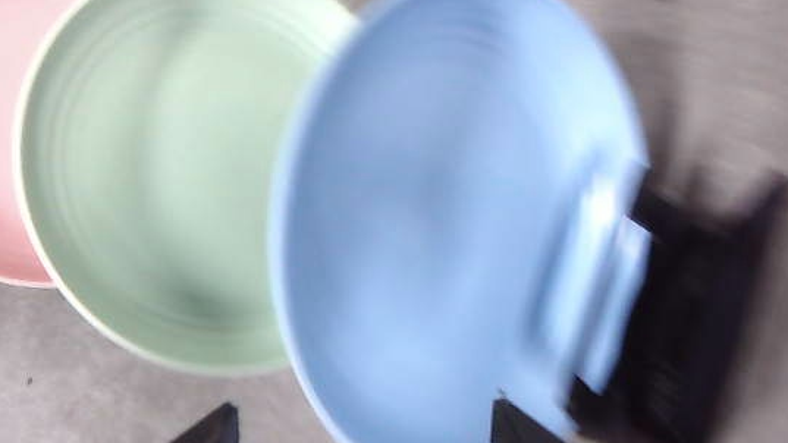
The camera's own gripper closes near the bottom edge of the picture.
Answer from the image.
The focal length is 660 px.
| the blue plate at (458, 251) forward distance from tips along the tool axis | 163 millimeters |
| the blue plate at (458, 251) lateral side vs the fingertips | right |
| offset from gripper axis to the pale green plate at (159, 99) | 97 millimeters left, 31 millimeters up |
| the pale green plate at (159, 99) along-axis distance ahead of gripper | 223 millimeters |
